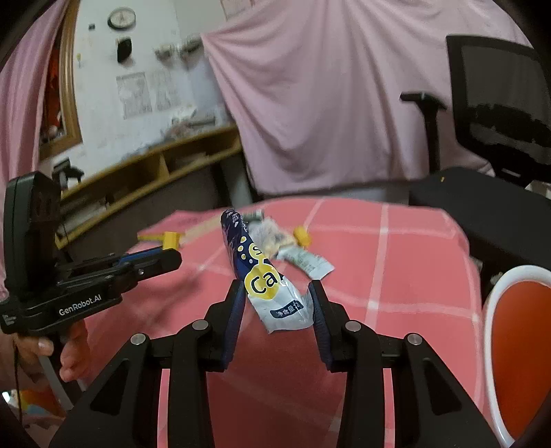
Query: From this vantage point, how far off is the spot at pixel x=118, y=127? Use a full sentence.
Result: Along the camera's viewing axis, the spot at pixel x=118, y=127 is 78.4 centimeters out.
Query: Calculate the distance from the spot at pixel x=350, y=324 to the spot at pixel x=118, y=127. Use a full sentence.
Result: The Euclidean distance from the spot at pixel x=350, y=324 to the spot at pixel x=118, y=127 measures 123.6 centimeters.
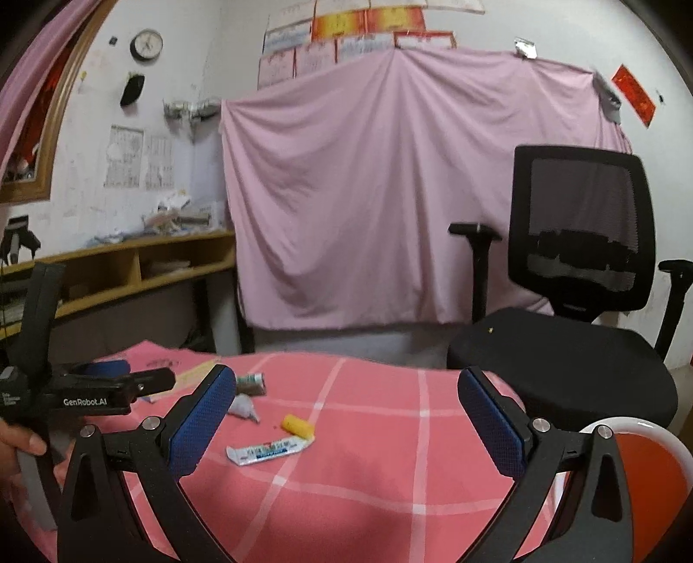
Query: From this vantage point, how far off is the black office chair at pixel x=572, y=312? Use a full sentence.
Result: Along the camera's viewing axis, the black office chair at pixel x=572, y=312 is 55.8 centimeters out.
Query: Calculate the distance from the black office chair at pixel x=572, y=312 to the spot at pixel x=218, y=224. Use a full sentence.
Result: The Euclidean distance from the black office chair at pixel x=572, y=312 to the spot at pixel x=218, y=224 measures 135.2 centimeters.
